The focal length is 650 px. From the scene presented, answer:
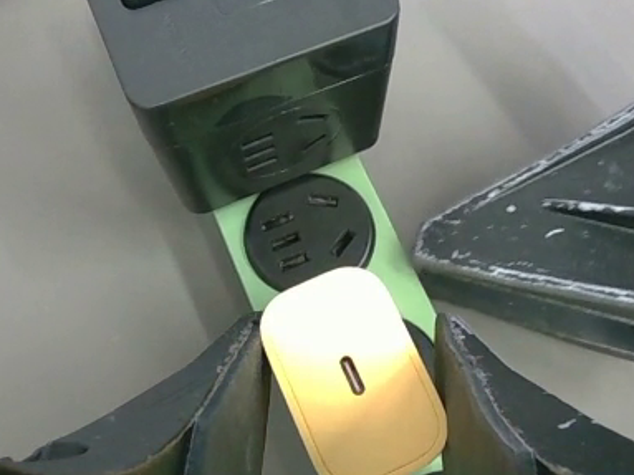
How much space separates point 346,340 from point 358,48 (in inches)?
2.40

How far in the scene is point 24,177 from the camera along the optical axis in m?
0.200

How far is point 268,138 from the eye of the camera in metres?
0.154

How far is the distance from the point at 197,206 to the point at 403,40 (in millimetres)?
146

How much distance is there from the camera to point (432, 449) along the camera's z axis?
12.2cm

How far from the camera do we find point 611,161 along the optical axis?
0.161 m

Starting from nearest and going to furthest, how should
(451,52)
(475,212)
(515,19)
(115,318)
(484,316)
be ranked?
(475,212)
(115,318)
(484,316)
(451,52)
(515,19)

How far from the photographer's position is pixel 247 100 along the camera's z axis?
0.138 metres

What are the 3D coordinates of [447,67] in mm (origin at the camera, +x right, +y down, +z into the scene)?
(57, -74, 278)

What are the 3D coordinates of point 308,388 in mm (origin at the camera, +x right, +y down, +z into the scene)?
(-1, 29, 125)

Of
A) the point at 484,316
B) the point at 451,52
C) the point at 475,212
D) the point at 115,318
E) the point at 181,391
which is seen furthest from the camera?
the point at 451,52

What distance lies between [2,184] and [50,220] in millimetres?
18

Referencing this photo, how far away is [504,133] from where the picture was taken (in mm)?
271

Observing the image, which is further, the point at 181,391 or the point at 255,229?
the point at 255,229

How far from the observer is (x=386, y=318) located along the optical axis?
0.419 feet

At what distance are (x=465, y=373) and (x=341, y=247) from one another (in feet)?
0.238

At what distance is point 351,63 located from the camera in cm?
14.1

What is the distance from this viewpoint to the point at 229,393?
4.09 inches

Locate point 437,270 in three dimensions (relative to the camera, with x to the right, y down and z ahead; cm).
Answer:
(3.1, 0.9, 16.5)

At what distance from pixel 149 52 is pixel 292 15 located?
30mm

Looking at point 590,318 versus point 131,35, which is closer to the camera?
point 131,35

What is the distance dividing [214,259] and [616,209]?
11.8cm
